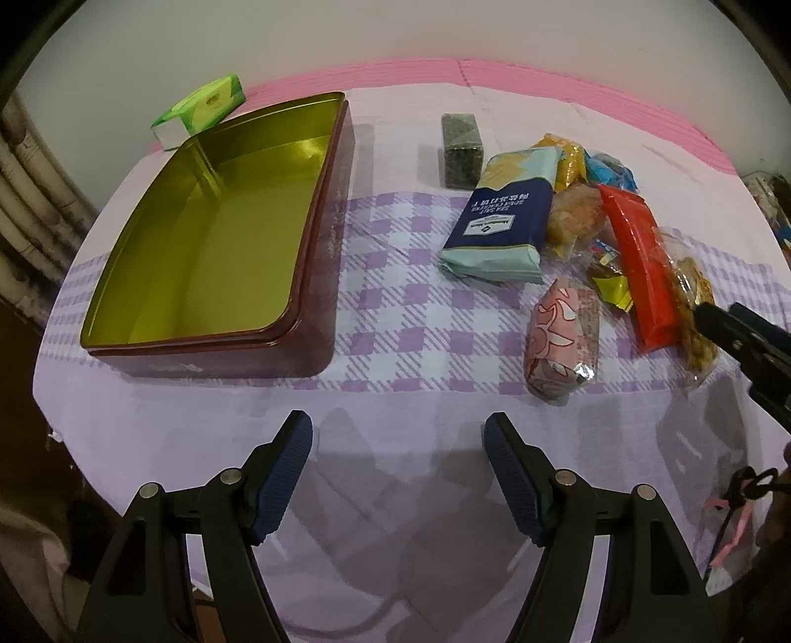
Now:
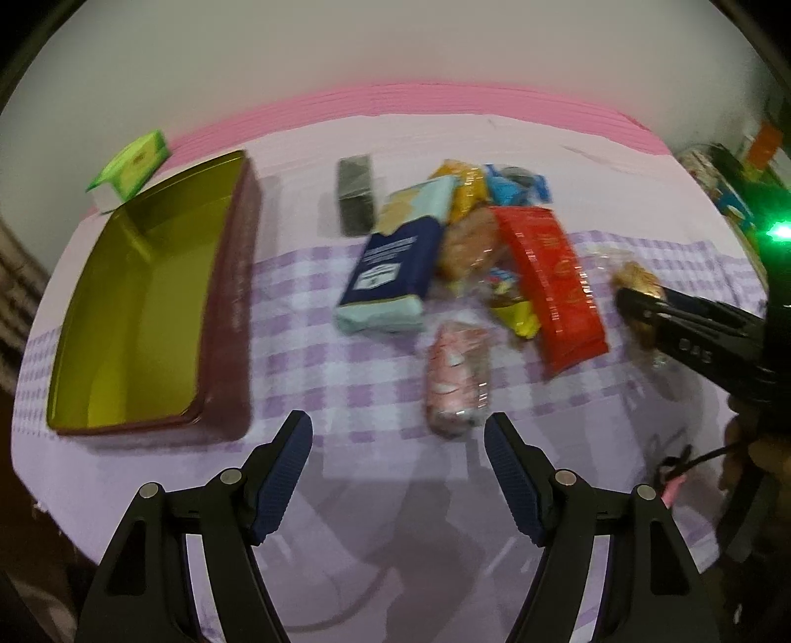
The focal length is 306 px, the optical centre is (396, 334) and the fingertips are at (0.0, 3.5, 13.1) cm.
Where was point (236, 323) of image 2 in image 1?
[332, 251]
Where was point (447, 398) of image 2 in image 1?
[562, 351]
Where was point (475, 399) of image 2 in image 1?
[587, 357]
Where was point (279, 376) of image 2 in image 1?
[372, 312]
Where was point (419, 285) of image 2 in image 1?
[535, 237]
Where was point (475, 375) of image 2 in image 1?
[587, 333]
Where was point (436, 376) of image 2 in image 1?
[552, 328]
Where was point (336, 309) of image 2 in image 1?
[443, 252]
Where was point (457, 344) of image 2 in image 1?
[569, 300]
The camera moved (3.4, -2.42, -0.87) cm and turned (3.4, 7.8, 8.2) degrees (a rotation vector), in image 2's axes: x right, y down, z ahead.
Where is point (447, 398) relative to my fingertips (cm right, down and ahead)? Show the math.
In image 1: (562, 351)
Lens distortion: too large to triangulate
Depth: about 13.9 cm
Right of the camera = (x - centre x) * depth / focal length = (447 - 396) * 13.9 / 306 = 2.3 cm
Down from the camera = (y - centre y) * depth / focal length = (398 - 334) * 13.9 / 306 = 2.9 cm
Offset = (right, down, depth) - fingertips = (2.3, 2.9, 13.9) - (0.0, 3.5, 13.1) = (2.3, -0.6, 0.8) cm
Would the fingertips close on that exact spot? maybe
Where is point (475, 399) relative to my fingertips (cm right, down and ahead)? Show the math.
In image 1: (587, 357)
Lens distortion: too large to triangulate
Depth: about 13.9 cm
Right of the camera: about 3.7 cm
Down from the camera: about 3.1 cm
Offset = (right, down, depth) - fingertips = (3.7, 3.1, 13.9) - (0.0, 3.5, 13.1) = (3.7, -0.4, 0.8) cm
Would the fingertips close on that exact spot? maybe
